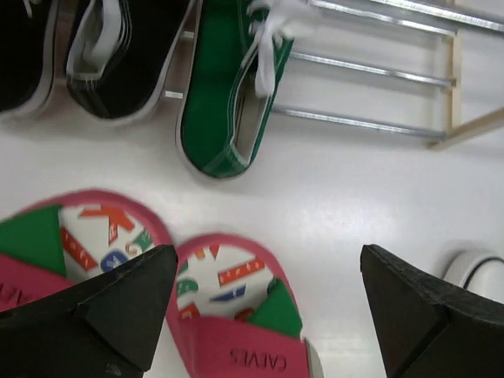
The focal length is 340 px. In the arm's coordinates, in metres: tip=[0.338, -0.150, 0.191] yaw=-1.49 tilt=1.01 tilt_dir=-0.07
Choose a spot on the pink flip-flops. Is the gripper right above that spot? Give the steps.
Pink flip-flops: at (248, 347)
Going straight down, the gripper lands at: (235, 251)
Gap right in the image ~ 0.005 m
Gap up in the image ~ -0.067 m
Image right, in the arm's axes = (cos(yaw), sin(yaw)) = (cos(-1.49), sin(-1.49)) = (0.081, -0.997)
Image up, in the arm's axes = (-sin(yaw), cos(yaw)) = (0.997, 0.081)
Move = gap right * image right + gap up * image up = 0.005 * (0.081, -0.997) + (-0.067) * (0.997, 0.081) = (-0.066, -0.010) m
Goal = tip + move = (0.338, -0.150) + (-0.066, -0.010) = (0.272, -0.160) m
Length of the move = sqrt((-0.066)**2 + (-0.010)**2) = 0.067 m
Lined up (within 0.02 m)? 0.067 >= 0.02, so no
